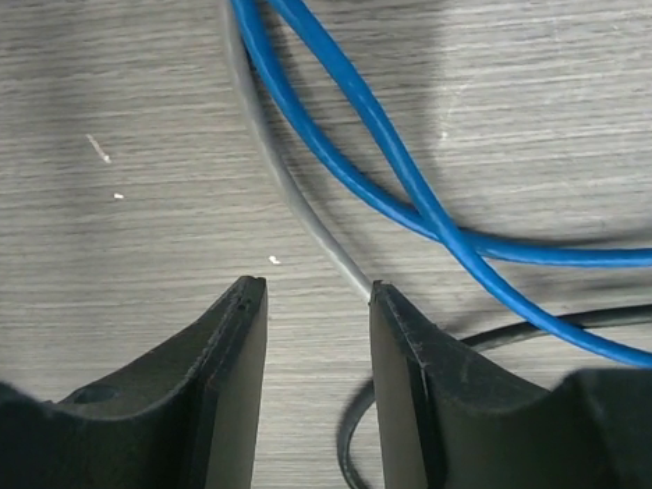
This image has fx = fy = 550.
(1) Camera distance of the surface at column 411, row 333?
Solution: Maybe 102 millimetres.
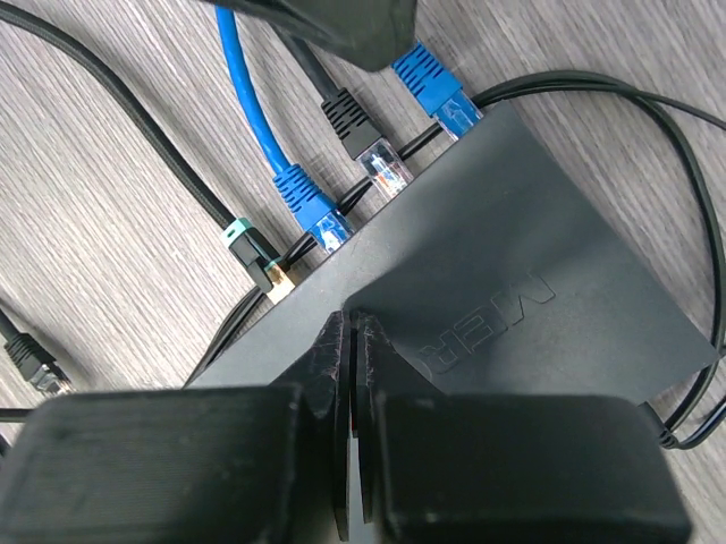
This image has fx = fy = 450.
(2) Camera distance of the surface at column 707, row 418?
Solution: Maybe 160 millimetres.
